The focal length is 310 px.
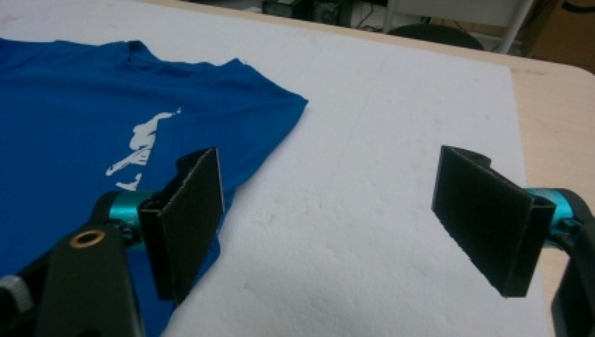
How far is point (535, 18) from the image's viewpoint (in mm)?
1654

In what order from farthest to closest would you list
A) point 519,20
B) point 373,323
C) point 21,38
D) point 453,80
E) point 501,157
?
1. point 519,20
2. point 21,38
3. point 453,80
4. point 501,157
5. point 373,323

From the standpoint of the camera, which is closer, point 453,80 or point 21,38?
point 453,80

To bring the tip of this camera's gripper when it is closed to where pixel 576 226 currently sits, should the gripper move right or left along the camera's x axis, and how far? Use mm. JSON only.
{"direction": "right", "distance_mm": 54}

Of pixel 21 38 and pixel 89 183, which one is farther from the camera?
pixel 21 38

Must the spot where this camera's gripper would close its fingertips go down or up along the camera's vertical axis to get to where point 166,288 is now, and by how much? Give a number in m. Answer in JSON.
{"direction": "down", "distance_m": 0.022}

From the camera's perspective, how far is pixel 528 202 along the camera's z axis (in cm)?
6.8

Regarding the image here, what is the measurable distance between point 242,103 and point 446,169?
195 mm

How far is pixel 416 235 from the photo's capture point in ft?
0.567

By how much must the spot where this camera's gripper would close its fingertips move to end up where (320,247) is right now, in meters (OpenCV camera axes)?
(0.004, 0.037, 0.055)

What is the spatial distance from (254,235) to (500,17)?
6.122ft

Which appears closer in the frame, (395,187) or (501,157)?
(395,187)

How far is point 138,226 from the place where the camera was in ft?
0.241

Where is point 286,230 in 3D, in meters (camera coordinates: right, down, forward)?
(-0.006, 0.036, 0.175)

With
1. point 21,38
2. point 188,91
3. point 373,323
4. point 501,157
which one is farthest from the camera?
point 21,38

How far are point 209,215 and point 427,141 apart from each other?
19.1cm

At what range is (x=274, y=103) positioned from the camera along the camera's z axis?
0.822 feet

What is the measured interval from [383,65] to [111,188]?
273 millimetres

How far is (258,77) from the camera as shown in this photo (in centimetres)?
27.7

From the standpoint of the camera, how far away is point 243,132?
0.230m

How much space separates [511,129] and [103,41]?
44.1 centimetres

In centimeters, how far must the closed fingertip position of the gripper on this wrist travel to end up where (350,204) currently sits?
8.2

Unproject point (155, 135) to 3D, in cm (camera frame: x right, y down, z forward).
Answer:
(-10.8, -2.5, 23.2)

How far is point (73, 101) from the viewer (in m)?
0.265

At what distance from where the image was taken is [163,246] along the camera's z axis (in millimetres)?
68

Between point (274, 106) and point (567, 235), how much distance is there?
0.683ft

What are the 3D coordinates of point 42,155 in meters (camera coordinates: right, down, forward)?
(-0.182, -0.009, 0.217)
